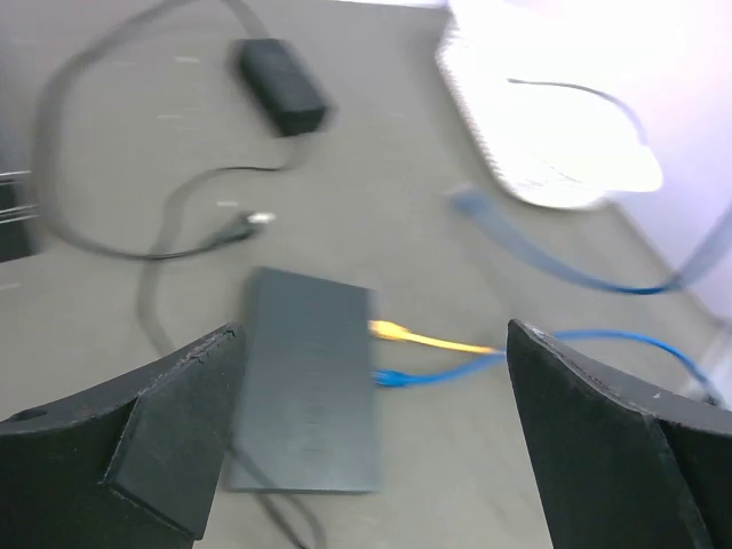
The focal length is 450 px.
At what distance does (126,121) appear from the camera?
39.1cm

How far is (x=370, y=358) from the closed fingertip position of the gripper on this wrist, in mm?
203

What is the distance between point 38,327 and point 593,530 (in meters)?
0.33

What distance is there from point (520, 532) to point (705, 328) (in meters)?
0.47

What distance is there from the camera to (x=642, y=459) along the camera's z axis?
72 millimetres

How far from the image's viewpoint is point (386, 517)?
1.040ft

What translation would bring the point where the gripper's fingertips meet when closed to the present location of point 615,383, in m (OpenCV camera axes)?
(0.049, 0.003, -0.059)

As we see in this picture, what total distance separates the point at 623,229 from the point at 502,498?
48.8cm

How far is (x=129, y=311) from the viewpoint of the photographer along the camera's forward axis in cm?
31.3

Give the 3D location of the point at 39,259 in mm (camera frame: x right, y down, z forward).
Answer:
(-229, -11, 304)

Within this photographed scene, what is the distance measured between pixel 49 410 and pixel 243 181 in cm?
35.7

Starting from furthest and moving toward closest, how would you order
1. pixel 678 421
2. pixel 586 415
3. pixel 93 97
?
1. pixel 93 97
2. pixel 586 415
3. pixel 678 421

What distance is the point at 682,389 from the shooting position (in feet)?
1.75

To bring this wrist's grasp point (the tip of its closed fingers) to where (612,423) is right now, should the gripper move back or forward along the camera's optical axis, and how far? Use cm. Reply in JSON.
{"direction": "back", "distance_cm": 6.8}

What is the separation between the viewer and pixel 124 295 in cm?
31.6

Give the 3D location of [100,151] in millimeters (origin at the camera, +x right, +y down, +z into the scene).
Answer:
(-225, -102, 365)

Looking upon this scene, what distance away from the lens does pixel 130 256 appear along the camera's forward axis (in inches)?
13.05

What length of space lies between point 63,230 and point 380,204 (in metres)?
0.28

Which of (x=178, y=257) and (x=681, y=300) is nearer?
(x=178, y=257)

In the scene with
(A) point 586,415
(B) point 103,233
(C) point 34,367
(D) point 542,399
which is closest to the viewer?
(A) point 586,415

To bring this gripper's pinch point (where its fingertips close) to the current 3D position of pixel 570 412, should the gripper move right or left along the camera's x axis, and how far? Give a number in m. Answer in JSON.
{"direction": "right", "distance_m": 0.043}

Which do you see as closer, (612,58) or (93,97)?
(93,97)

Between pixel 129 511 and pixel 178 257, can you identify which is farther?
pixel 178 257

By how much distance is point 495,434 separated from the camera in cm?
39.2

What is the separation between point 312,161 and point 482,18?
42.6 cm

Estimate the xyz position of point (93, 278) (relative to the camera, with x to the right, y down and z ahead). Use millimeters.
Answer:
(-197, 2, 313)

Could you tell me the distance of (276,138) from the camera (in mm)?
457
